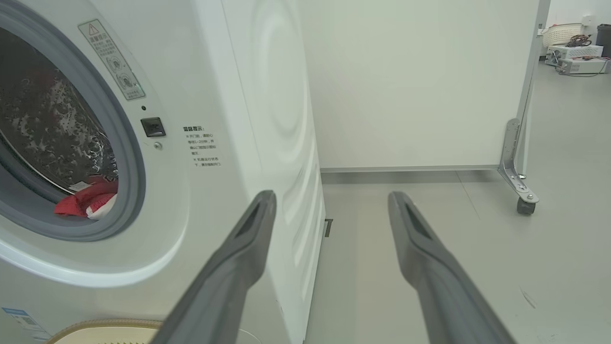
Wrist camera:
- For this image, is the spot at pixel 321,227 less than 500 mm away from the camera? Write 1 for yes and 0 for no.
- 0
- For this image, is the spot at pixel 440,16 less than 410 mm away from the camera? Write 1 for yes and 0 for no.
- 0
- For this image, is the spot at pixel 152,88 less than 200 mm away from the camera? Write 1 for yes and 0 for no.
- 0
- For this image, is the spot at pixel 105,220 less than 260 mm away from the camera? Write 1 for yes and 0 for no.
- 0
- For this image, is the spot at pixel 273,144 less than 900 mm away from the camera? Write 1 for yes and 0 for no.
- 1
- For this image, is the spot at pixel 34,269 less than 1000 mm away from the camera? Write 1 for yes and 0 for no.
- 1
